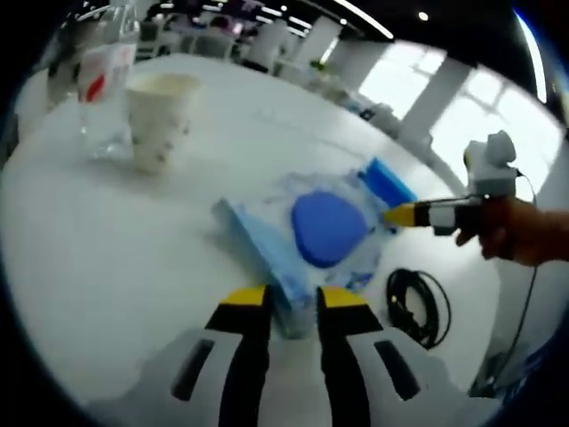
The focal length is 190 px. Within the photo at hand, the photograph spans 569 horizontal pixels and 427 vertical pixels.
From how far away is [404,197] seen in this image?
0.272 metres

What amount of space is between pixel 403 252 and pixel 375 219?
0.070 m

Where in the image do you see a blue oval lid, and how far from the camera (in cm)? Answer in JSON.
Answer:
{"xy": [326, 226], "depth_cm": 17.3}

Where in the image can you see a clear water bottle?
(102,88)

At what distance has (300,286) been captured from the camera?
12.3cm

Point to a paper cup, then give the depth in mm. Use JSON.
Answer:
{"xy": [160, 116], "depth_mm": 98}

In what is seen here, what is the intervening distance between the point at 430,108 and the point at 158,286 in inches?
123.82

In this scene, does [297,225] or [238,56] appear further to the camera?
[238,56]

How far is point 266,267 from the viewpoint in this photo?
0.390 ft

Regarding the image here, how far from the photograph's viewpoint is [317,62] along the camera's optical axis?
2.529 meters

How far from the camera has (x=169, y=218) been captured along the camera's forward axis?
0.393 feet

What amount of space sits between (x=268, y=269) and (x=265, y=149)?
0.561ft

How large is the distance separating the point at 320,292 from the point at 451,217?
158mm

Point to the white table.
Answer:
(107, 249)

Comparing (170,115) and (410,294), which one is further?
(410,294)

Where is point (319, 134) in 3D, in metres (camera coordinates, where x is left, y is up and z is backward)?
(-0.058, 0.157, -0.374)

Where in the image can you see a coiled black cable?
[418, 307]

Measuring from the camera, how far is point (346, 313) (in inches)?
3.13

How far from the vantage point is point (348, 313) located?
0.079 m

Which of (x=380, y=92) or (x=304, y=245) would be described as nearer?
(x=304, y=245)

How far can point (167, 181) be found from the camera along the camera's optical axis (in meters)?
0.139

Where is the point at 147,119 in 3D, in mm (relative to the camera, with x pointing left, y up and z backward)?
(103, 64, -94)
